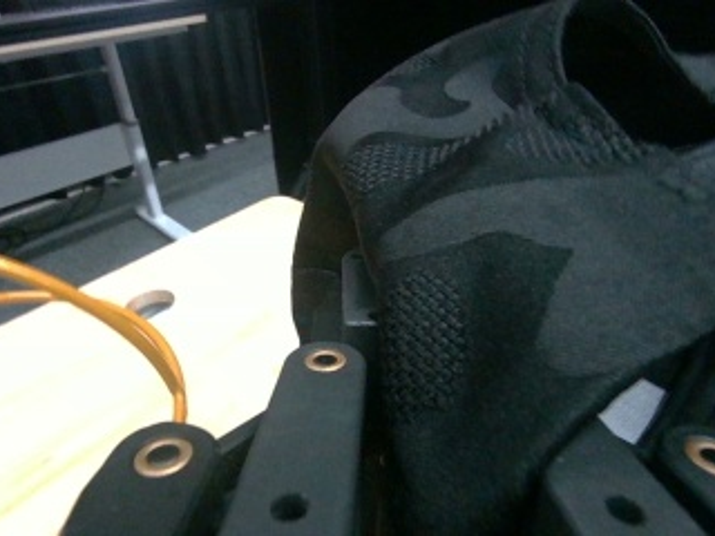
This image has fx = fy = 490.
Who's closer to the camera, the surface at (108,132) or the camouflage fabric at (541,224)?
The camouflage fabric at (541,224)
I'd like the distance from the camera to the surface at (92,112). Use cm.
195.3 cm
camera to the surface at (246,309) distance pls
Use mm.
474 mm
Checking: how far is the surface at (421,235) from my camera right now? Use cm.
7.7 cm
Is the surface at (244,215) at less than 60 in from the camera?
Yes
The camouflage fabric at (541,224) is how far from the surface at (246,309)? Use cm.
42.9 cm
